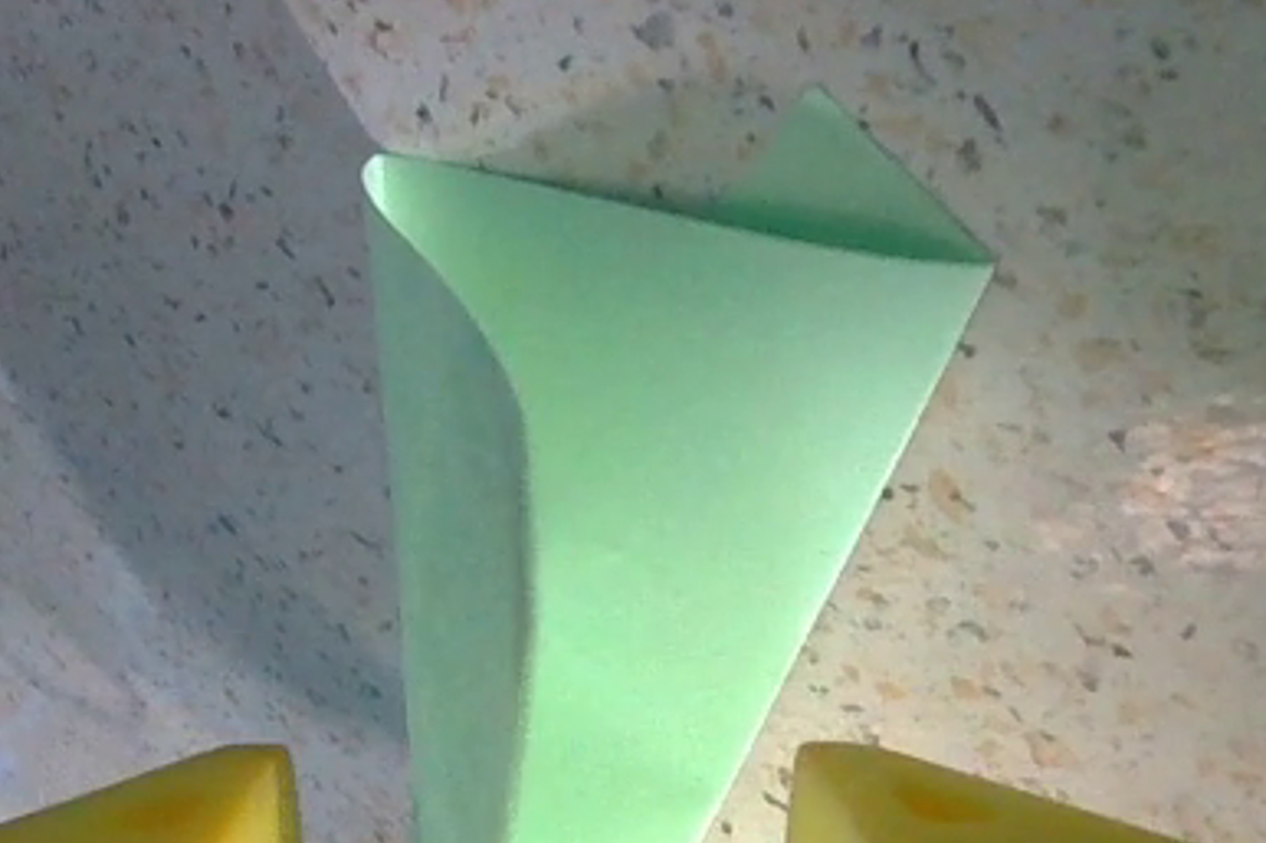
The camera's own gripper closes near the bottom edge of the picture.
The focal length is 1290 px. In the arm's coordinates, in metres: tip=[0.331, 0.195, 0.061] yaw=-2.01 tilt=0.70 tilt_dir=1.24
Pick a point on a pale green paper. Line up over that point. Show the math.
Pale green paper: pixel (654, 414)
Where the gripper would land: (868, 480)
Error right in the picture ≈ -0.020 m
Error up in the picture ≈ 0.004 m
Picture right, in the arm's axes = (cos(yaw), sin(yaw)) = (cos(-2.01), sin(-2.01)) = (-0.425, -0.905)
Picture up, in the arm's axes = (-sin(yaw), cos(yaw)) = (0.905, -0.425)
Move = error right * picture right + error up * picture up = -0.020 * (-0.425, -0.905) + 0.004 * (0.905, -0.425) = (0.012, 0.016) m
New position = tip + move = (0.331, 0.195) + (0.012, 0.016) = (0.343, 0.211) m
Distance to move = sqrt(0.012^2 + 0.016^2) = 0.02000 m
Lined up before the move (within 0.02 m)? 0.02000 >= 0.02, so no
